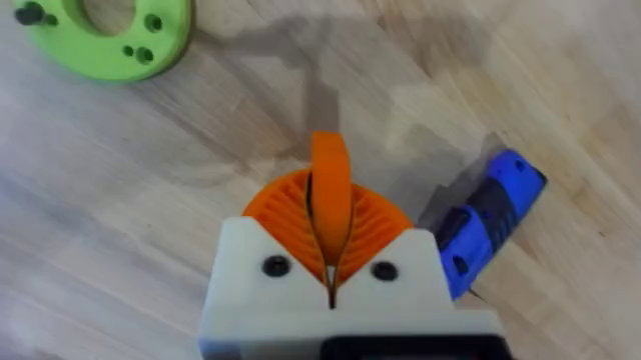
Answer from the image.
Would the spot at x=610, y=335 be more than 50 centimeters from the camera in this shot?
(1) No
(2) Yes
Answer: 1
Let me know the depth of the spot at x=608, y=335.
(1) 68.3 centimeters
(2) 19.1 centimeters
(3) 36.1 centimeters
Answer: 3
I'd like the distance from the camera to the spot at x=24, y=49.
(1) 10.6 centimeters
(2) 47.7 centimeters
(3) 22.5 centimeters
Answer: 3
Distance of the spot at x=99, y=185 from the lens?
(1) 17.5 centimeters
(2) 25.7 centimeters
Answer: 2
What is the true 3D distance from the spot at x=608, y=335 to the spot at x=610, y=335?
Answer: 0.2 centimeters
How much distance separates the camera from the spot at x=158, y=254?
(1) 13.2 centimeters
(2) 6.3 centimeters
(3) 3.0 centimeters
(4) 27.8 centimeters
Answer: 4
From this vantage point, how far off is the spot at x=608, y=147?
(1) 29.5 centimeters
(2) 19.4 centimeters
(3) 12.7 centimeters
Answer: 1
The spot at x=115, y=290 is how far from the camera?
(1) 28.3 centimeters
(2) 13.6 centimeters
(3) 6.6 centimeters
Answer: 1
